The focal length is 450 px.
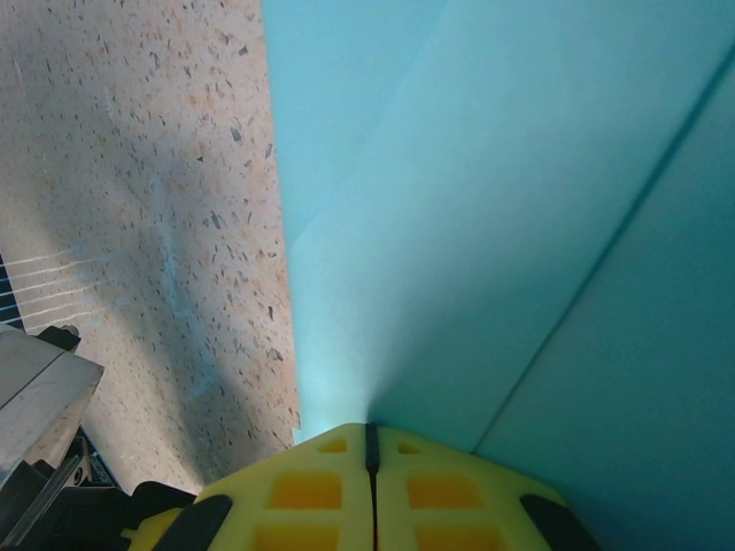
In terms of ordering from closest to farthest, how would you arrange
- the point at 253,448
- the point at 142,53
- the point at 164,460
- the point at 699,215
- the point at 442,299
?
1. the point at 699,215
2. the point at 442,299
3. the point at 142,53
4. the point at 253,448
5. the point at 164,460

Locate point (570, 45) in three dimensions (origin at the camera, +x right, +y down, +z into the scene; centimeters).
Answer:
(2.2, -2.6, 4.9)

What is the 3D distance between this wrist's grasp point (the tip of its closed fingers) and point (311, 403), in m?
0.022

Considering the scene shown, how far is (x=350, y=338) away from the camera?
0.092m

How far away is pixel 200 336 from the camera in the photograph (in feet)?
0.488

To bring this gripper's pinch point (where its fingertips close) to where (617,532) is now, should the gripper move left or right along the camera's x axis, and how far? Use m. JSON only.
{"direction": "right", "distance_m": 0.034}

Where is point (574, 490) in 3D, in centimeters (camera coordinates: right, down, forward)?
(3.0, 3.1, 6.6)

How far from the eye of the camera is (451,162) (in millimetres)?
65

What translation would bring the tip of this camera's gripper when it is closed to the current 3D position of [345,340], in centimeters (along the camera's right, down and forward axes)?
(-0.6, -2.2, 0.0)

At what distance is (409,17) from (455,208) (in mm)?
27

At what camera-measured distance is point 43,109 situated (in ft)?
0.690

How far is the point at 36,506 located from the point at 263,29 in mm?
156

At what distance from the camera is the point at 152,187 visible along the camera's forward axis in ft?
0.467

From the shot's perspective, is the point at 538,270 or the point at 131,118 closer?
the point at 538,270

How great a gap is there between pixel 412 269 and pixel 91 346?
281 mm

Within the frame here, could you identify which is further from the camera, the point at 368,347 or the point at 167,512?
the point at 167,512

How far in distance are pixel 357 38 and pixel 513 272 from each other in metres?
0.043

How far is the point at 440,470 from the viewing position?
0.069 metres

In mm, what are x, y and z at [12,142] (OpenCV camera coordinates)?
(-230, -88, 286)

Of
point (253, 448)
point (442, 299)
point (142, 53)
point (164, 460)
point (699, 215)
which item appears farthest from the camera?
point (164, 460)

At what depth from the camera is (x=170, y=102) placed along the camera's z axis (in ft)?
0.388

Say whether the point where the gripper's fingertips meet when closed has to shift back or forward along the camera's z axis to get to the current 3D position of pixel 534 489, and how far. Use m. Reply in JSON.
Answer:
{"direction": "back", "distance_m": 0.030}

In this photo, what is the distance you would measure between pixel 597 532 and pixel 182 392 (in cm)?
15.7

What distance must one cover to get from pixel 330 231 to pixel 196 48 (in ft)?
0.184

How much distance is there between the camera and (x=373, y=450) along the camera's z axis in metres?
0.075

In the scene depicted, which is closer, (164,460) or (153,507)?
(153,507)

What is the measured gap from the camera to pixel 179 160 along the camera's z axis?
12.4cm
